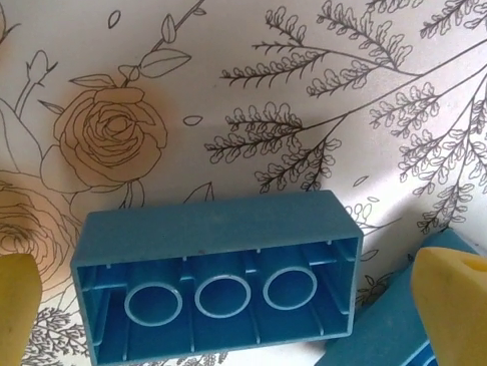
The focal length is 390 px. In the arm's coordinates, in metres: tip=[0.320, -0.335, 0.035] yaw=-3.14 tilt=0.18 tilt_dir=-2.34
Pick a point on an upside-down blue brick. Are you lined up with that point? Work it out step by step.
Upside-down blue brick: at (214, 286)
Spot straight below the gripper: (225, 268)
Error right in the image ≈ -0.002 m
Error up in the image ≈ -0.005 m
Image right, in the arm's axes = (cos(yaw), sin(yaw)) = (cos(-3.14), sin(-3.14)) = (-1.000, -0.002)
Image up, in the arm's axes = (-sin(yaw), cos(yaw)) = (0.002, -1.000)
Move = error right · image right + error up · image up = -0.002 · (-1.000, -0.002) + (-0.005) · (0.002, -1.000) = (0.002, 0.005) m
Target = tip + move = (0.320, -0.335) + (0.002, 0.005) = (0.322, -0.330) m
Distance to move = √(0.002² + 0.005²) = 0.005 m
Lined up (within 0.02 m)? 0.005 < 0.02, so yes
